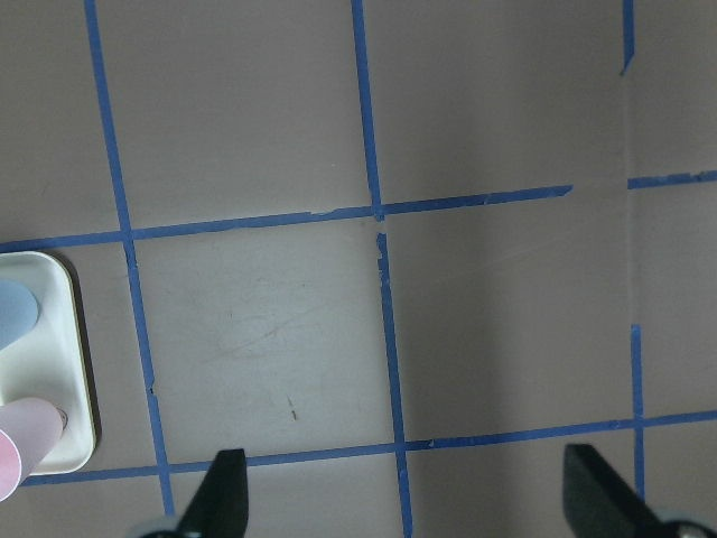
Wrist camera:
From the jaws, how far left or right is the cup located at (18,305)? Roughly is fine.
Left 32 centimeters
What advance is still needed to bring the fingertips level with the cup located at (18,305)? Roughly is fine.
31 centimeters
